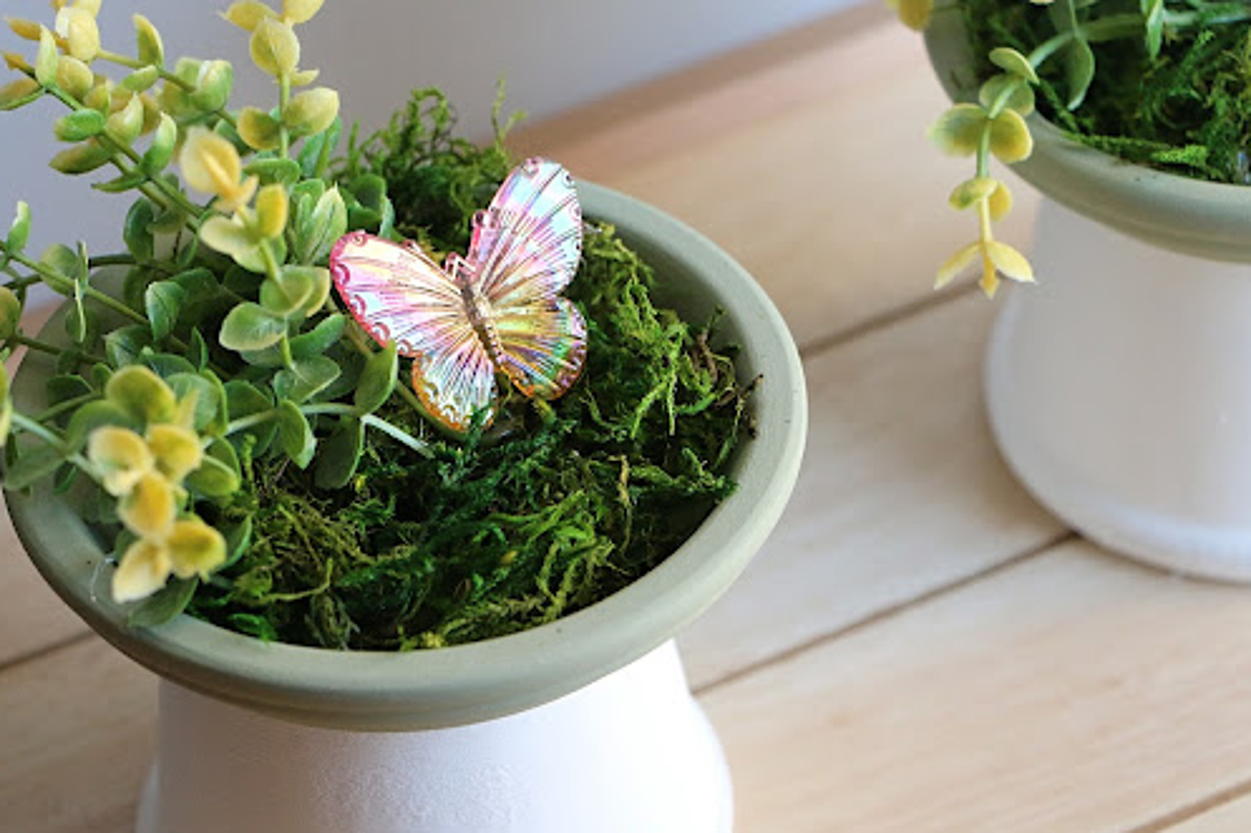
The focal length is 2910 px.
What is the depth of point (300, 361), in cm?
45.4
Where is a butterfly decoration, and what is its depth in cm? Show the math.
Location: (479, 298)
Endpoints: (381, 343), (580, 242)
Span in the image = √((580 − 381)² + (343 − 242)²) = 223 px
True span ≈ 3.6 cm
Depth = focal length × true span ÷ span in the image = 2910 × 3.6 ÷ 223 = 47.0 cm
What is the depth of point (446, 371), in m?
0.466
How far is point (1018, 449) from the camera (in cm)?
60.4
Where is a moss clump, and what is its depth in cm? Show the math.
Location: (507, 476)
Endpoints: (315, 642), (648, 270)
Span in the image = √((648 − 315)² + (642 − 270)²) = 499 px
True span ≈ 8.1 cm
Depth = focal length × true span ÷ span in the image = 2910 × 8.1 ÷ 499 = 47.2 cm
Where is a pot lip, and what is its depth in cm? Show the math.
Location: (489, 658)
Endpoints: (172, 680), (799, 431)
Span in the image = √((799 − 172)² + (680 − 431)²) = 675 px
True span ≈ 10.4 cm
Depth = focal length × true span ÷ span in the image = 2910 × 10.4 ÷ 675 = 44.8 cm
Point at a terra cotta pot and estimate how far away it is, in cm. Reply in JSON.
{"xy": [446, 766], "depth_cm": 48.2}
